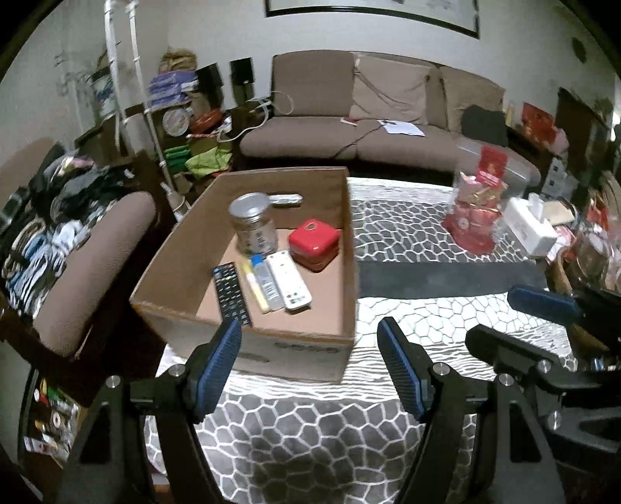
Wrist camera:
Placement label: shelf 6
From where the camera sits, does the sofa seen at 373,132 lie nearer than the red square case seen at 313,244?

No.

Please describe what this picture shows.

The picture shows a cluttered living room in which black gripper fingers with blue pads are positioned before a patterned table bearing an open box of small items, with a sofa in the background.

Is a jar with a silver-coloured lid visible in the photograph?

Yes, a jar with a silver-coloured lid is visible.

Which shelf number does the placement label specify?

The placement label specifies shelf 6.

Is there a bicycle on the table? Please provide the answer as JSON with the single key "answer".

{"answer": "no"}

